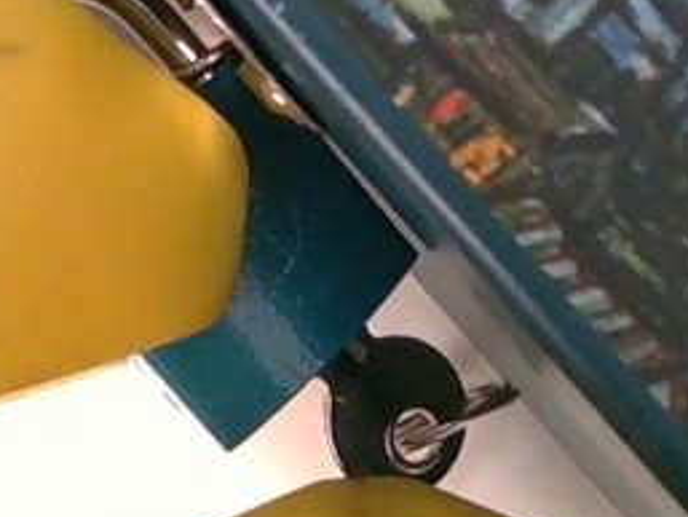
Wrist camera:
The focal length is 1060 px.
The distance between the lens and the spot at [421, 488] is eighty-nine millimetres.
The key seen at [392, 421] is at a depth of one hundred twenty-two millimetres.
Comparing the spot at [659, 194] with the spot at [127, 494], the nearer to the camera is the spot at [659, 194].
